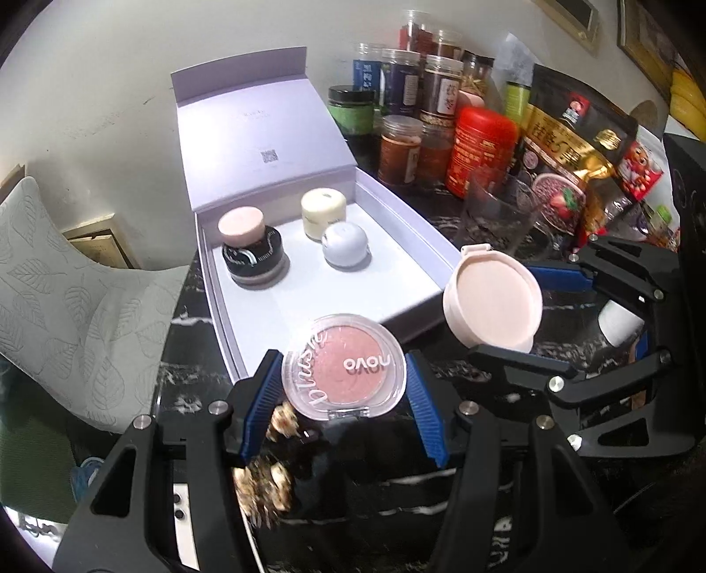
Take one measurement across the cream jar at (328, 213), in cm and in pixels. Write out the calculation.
Real span ≈ 5.1 cm
Edge pixels: (302, 216), (345, 212)
Apparent span = √((345 − 302)² + (216 − 212)²) = 43 px
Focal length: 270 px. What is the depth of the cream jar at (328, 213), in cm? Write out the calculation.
Depth = focal length × real span / apparent span = 270 × 5.1 / 43 = 32.0 cm
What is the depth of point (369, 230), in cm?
34.6
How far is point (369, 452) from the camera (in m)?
0.181
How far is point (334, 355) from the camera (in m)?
0.119
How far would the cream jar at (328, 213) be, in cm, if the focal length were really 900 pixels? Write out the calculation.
Depth = focal length × real span / apparent span = 900 × 5.1 / 43 = 106.7 cm
